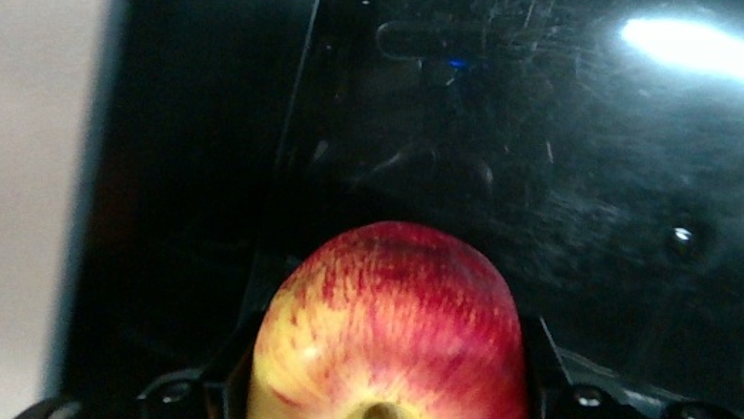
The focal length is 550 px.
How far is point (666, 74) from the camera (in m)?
0.19
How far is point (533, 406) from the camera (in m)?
0.13
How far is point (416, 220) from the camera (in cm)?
20.1
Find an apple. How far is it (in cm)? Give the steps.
Position in the image: (388, 376)
Edge pixels: (254, 353), (523, 353)
Size in pixels = 523 - 254 = 269 px
Real size ≈ 6.3 cm
Depth = focal length × real size / size in pixels = 550 × 6.3 / 269 = 12.9 cm
